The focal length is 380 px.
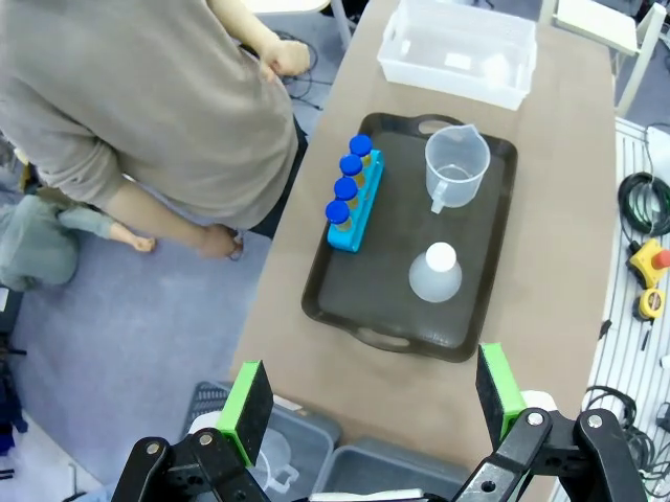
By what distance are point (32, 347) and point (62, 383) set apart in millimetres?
412

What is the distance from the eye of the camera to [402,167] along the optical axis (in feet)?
2.167

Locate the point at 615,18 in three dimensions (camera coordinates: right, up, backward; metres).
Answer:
(0.973, 0.839, -0.875)

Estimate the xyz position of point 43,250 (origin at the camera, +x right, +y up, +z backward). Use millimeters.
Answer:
(-1576, 35, -1607)

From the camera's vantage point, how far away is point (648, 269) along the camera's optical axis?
59.7 cm

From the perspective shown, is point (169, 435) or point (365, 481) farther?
point (169, 435)

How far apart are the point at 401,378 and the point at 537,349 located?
8.99 inches

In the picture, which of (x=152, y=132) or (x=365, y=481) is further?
(x=365, y=481)

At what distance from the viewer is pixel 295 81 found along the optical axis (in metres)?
1.874

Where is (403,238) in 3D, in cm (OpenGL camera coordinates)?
(11.0, 3.0, -63.0)

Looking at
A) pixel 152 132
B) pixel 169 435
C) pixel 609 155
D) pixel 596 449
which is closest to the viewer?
pixel 596 449

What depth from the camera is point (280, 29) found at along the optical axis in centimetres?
200.6

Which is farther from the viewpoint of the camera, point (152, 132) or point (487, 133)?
point (487, 133)

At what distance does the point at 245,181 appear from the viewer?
685 mm

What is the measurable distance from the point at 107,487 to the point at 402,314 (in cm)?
150.9

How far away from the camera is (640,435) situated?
543 millimetres

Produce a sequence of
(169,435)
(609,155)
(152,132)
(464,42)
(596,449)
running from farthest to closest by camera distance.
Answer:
(169,435), (464,42), (609,155), (152,132), (596,449)

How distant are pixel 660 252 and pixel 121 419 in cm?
223.8

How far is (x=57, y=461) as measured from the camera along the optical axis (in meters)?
1.655

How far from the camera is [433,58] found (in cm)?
70.7

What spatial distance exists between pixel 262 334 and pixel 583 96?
79.3cm

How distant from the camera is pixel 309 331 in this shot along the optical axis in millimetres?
629

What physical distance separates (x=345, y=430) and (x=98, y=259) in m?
1.934
